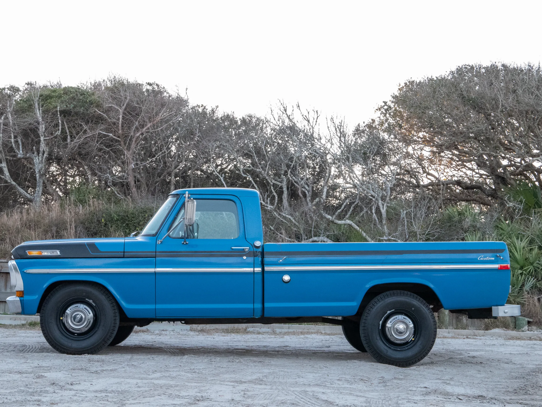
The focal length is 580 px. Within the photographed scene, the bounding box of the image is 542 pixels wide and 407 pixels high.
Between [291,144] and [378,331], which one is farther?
[291,144]

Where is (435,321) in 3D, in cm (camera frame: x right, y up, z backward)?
(209, -150, -739)

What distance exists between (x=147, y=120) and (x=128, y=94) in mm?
1316

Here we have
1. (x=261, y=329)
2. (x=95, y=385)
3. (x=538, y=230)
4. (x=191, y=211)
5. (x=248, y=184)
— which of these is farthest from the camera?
(x=248, y=184)

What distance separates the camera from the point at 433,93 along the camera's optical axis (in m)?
19.3

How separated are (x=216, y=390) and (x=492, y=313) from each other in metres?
3.80

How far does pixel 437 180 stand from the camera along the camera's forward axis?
1975cm

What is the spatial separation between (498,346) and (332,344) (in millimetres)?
2725

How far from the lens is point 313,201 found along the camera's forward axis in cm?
1872

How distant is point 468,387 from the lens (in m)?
6.12

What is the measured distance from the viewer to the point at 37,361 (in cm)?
702

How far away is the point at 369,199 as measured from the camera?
60.4 ft

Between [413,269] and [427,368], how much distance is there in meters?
1.24

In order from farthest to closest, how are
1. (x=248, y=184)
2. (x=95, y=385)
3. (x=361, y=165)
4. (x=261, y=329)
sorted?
(x=248, y=184)
(x=361, y=165)
(x=261, y=329)
(x=95, y=385)

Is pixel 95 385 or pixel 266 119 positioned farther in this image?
pixel 266 119

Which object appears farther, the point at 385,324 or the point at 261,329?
the point at 261,329

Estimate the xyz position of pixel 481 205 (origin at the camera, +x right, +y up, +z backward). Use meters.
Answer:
(6.87, -0.07, -19.03)

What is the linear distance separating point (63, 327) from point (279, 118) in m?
12.2

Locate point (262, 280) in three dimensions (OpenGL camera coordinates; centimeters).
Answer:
(-11, -98, -736)

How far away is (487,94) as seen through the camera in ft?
58.9

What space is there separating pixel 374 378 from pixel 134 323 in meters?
3.26

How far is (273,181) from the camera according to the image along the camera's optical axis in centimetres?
1828

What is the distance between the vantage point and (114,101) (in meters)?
22.1
